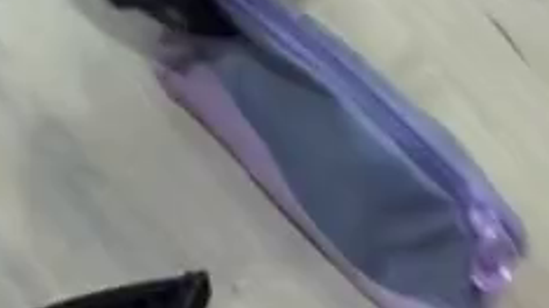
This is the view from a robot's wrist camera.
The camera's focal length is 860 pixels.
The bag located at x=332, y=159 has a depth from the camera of 40.3 centimeters.
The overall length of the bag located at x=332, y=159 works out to 17.9 centimeters.
